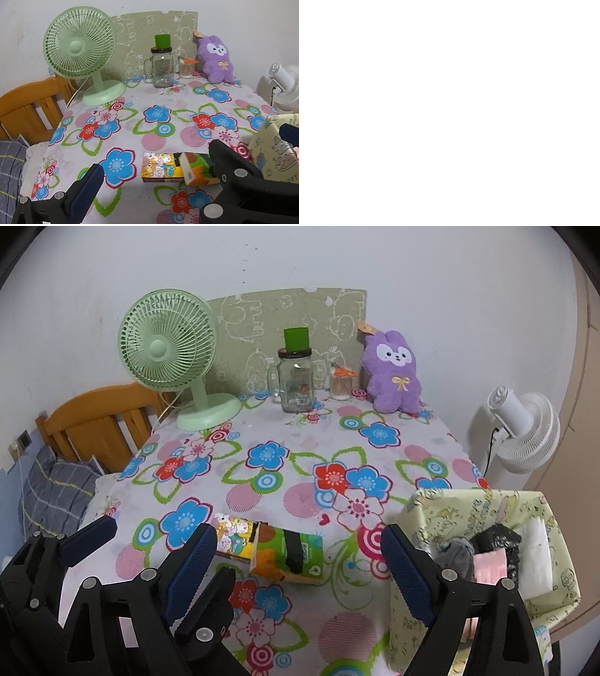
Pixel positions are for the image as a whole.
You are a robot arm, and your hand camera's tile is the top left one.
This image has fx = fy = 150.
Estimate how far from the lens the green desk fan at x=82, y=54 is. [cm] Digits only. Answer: 29.8
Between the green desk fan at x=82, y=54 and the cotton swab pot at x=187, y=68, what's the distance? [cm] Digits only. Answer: 38.2
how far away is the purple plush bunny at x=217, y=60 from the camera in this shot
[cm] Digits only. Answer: 48.0
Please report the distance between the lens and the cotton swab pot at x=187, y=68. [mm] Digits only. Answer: 530
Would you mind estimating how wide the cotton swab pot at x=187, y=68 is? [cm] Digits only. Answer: 6.9
